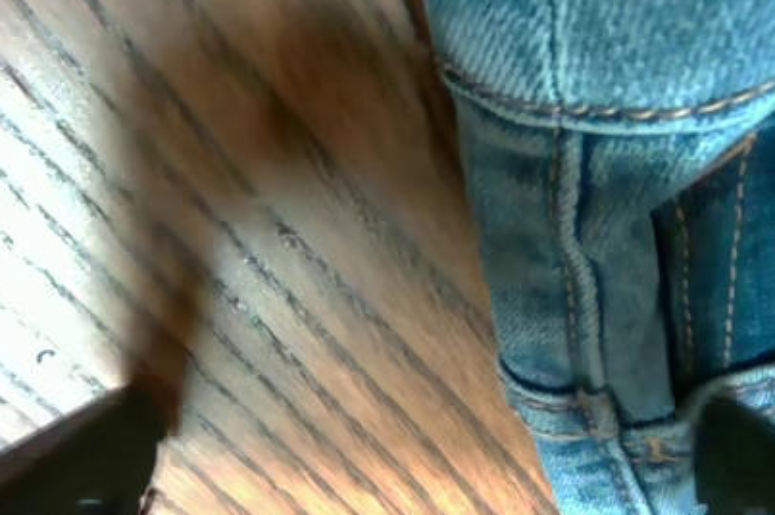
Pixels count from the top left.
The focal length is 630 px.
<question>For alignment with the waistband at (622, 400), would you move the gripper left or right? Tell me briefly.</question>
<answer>From what I can see, right.</answer>
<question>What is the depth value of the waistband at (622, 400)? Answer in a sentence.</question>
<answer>The camera is 0.088 metres from the waistband at (622, 400).</answer>
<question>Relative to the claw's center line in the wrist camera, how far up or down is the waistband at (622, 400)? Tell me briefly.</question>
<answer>Approximately 0.008 metres up.</answer>
